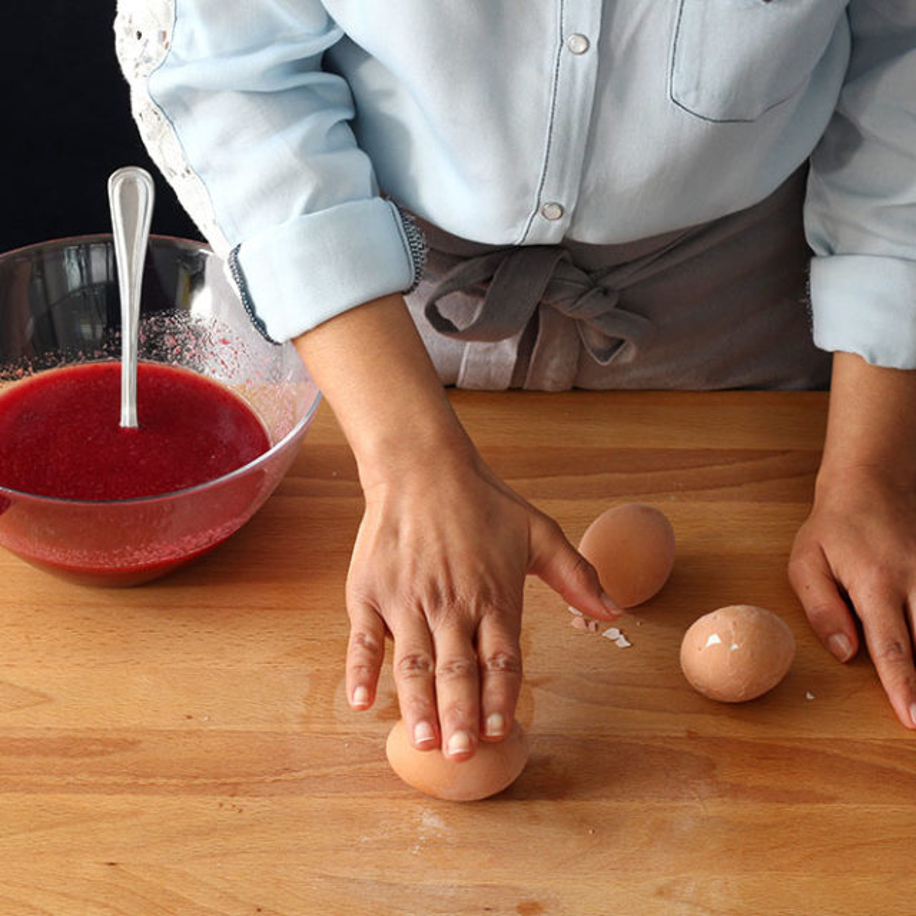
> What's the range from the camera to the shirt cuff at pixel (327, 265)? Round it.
From the viewpoint of this photo, the shirt cuff at pixel (327, 265) is 0.87 m away.
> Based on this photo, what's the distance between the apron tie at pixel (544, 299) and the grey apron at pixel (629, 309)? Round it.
The real-world distance between the apron tie at pixel (544, 299) and the grey apron at pixel (629, 309) is approximately 0.08 m.
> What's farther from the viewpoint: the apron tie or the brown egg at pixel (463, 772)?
In terms of distance to the camera, between the apron tie and the brown egg at pixel (463, 772) the larger belongs to the apron tie.
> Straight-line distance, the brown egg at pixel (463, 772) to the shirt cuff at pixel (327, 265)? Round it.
The distance separating the brown egg at pixel (463, 772) and the shirt cuff at pixel (327, 265) is roughly 0.25 m.
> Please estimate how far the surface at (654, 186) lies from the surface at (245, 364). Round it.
The actual distance between the surface at (654, 186) and the surface at (245, 364) is close to 0.25 m.
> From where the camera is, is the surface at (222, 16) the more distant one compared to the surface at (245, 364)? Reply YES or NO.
NO
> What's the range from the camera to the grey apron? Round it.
From the viewpoint of this photo, the grey apron is 1.07 m away.
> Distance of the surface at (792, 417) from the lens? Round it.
The distance from the camera to the surface at (792, 417) is 1.05 m.
